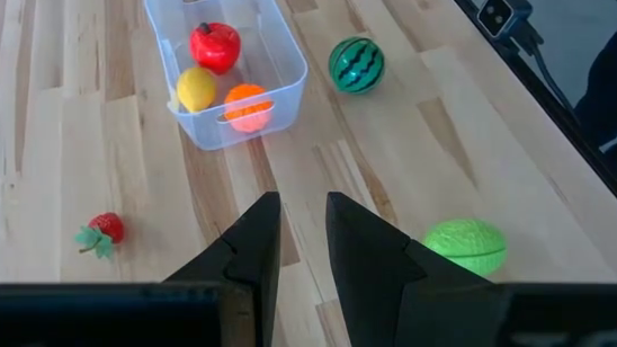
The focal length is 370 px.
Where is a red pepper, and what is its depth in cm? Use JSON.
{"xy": [214, 36], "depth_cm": 41.1}
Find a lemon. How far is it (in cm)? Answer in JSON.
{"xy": [195, 83], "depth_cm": 38.7}
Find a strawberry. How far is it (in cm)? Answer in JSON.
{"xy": [99, 234], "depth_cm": 33.1}
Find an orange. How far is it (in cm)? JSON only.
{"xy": [252, 123], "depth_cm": 37.5}
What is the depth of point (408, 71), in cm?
44.6
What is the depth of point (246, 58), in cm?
46.9
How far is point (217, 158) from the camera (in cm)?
39.9
